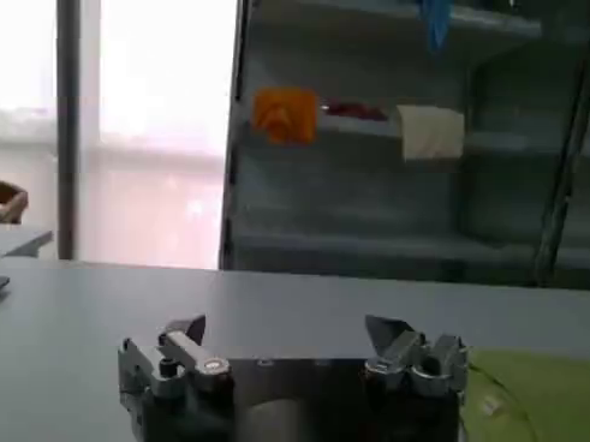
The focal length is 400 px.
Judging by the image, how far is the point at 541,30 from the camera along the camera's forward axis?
130.7 centimetres

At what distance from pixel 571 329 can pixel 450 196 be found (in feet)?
3.79

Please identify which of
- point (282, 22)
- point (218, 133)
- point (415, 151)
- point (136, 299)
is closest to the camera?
point (136, 299)

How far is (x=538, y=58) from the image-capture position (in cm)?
137.0

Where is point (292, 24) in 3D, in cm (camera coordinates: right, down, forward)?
(-1.1, -67.2, 136.4)

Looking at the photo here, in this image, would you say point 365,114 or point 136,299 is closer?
point 136,299

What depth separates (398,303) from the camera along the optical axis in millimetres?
581

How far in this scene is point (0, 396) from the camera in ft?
0.91

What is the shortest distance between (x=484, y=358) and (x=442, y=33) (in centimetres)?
104.7

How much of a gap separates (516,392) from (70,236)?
174.9 cm

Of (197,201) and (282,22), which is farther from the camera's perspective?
(197,201)

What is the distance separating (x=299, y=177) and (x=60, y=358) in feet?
4.14

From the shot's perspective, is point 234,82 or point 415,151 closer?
point 234,82

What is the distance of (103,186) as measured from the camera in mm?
1653

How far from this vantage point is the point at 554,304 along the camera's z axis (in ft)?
2.17

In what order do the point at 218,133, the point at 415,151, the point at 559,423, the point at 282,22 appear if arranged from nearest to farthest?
the point at 559,423
the point at 415,151
the point at 282,22
the point at 218,133

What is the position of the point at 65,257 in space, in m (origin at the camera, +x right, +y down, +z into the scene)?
(-1.014, 0.162, 1.667)

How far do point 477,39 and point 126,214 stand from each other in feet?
4.88

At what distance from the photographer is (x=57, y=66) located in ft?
5.03

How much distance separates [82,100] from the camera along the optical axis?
1.58m

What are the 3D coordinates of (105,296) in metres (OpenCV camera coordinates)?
(-0.241, 0.095, 0.482)

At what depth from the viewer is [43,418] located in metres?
0.27

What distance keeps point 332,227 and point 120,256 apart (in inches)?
38.58
